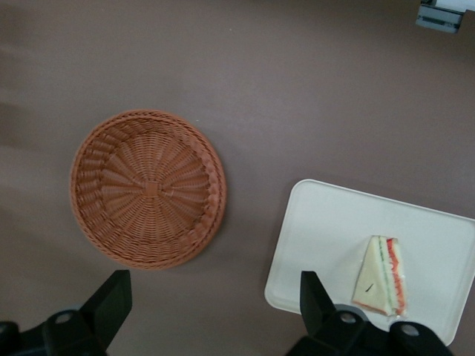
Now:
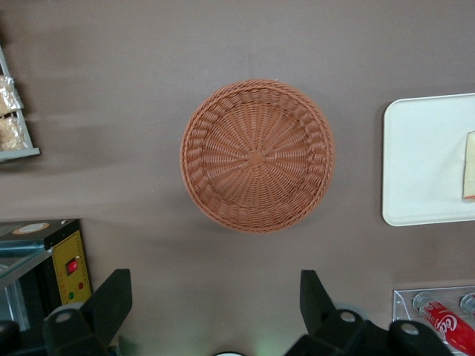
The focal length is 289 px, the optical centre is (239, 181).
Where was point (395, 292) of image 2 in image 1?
out of view
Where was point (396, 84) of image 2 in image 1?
[312, 163]
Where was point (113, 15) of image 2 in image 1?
[66, 13]
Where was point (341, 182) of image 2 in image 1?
[232, 242]
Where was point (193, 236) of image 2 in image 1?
[70, 247]
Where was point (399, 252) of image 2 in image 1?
[273, 337]
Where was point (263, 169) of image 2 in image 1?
[156, 202]
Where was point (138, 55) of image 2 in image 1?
[76, 55]
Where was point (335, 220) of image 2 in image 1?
[217, 280]
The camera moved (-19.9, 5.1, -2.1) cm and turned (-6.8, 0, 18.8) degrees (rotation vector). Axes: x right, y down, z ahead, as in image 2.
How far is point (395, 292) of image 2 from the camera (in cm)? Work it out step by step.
In image 1: out of view, so can't triangulate
Estimated depth ≈ 65.6 cm
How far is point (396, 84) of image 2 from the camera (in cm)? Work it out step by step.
In image 1: (312, 163)
Lens distortion: small
Without the rotation = (312, 163) rotated by (6.8, 0, -18.8) degrees = (298, 106)
Parallax in x = 298 - 396 = -98 px
Pixels from centre = 298 - 239 = 59 px
Depth = (focal length × move right - pixels from centre × move ahead) / parallax = (289 × (-19.9) - 59 × (-2.1)) / (-98) = (-5751.1 - (-123.9)) / (-98) = -5627.2 / (-98) = 57.4 cm
